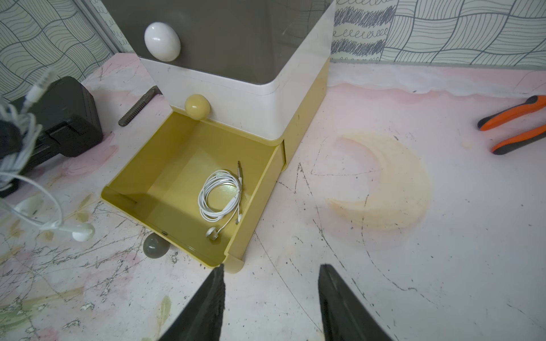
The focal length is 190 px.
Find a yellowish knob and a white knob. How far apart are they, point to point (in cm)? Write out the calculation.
Yellowish knob: at (198, 105), depth ~ 22.2 cm
White knob: at (162, 39), depth ~ 16.5 cm
Difference across the image ~ 3.8 cm
Depth difference = 22.2 - 16.5 = 5.7 cm
Straight-line distance = sqrt(difference across the image**2 + depth difference**2) = sqrt(3.8**2 + 5.7**2) = 6.9 cm
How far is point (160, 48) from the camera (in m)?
0.168
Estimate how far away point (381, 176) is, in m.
0.270
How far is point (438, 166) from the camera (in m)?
0.265
